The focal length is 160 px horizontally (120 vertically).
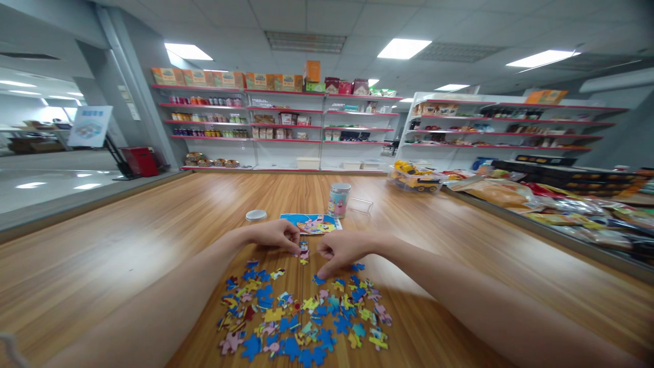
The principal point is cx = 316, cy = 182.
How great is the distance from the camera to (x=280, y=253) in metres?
0.317

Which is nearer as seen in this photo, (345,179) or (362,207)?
(362,207)

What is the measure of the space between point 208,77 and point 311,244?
9.773 ft

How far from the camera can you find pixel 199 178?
2.527 ft

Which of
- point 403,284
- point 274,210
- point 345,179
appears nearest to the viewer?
point 403,284

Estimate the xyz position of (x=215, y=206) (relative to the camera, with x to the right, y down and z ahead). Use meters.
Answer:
(-0.321, 0.103, 0.507)

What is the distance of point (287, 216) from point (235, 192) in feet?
0.975

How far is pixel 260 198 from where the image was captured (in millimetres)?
570

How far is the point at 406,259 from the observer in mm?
221

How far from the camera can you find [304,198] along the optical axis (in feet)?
1.886

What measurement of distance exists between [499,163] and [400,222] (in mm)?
831

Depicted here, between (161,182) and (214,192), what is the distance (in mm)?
312

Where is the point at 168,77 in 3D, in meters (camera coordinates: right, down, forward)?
(-1.866, -1.737, 2.003)

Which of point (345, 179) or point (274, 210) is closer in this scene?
point (274, 210)

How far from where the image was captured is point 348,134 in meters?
2.721

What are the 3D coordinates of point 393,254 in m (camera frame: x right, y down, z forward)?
(0.111, 0.139, 0.229)

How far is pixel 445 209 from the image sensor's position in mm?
522

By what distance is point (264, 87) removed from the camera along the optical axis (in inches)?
88.07

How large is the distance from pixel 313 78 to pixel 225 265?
8.878 ft

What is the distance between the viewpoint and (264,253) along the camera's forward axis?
0.316 m

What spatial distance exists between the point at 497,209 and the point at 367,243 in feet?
1.908

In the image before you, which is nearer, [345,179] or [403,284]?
[403,284]

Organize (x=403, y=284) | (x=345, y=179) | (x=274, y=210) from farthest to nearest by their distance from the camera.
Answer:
(x=345, y=179) → (x=274, y=210) → (x=403, y=284)
